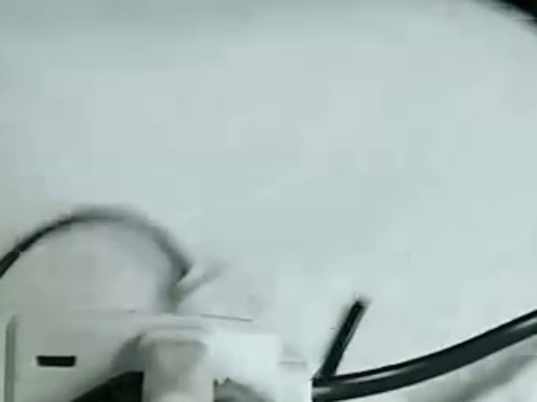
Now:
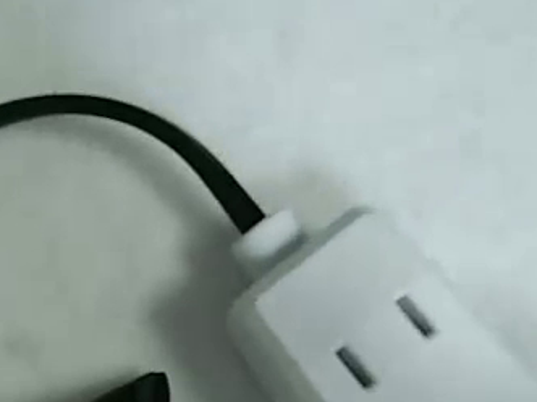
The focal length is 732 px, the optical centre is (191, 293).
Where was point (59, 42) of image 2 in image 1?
[57, 157]
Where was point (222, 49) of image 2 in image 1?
[129, 156]
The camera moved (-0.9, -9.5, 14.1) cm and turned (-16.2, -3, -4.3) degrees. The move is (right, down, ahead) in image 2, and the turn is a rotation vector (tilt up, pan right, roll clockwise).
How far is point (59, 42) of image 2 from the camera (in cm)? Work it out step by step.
Match in image 1: (57, 157)
Lens distortion: small
Corrected for the turn = (57, 157) rotated by (16.2, 3, 4.3) degrees = (105, -83)
Parallax in y = -83 - 42 = -125 px
Pixels from centre = -83 - 293 = -376 px
Depth = (focal length * move down - pixels from centre * move ahead) / parallax = (732 * (-9.5) - (-376) * 14.1) / (-125) = (-6954 - (-5301.6)) / (-125) = -1652.4 / (-125) = 13.2 cm
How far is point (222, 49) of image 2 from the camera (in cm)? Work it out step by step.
Match in image 1: (129, 156)
Lens distortion: small
Corrected for the turn = (129, 156) rotated by (16.2, 3, 4.3) degrees = (183, -79)
Parallax in y = -79 - 49 = -128 px
Pixels from centre = -79 - 293 = -372 px
Depth = (focal length * move down - pixels from centre * move ahead) / parallax = (732 * (-9.5) - (-372) * 14.1) / (-128) = (-6954 - (-5245.2)) / (-128) = -1708.8 / (-128) = 13.3 cm
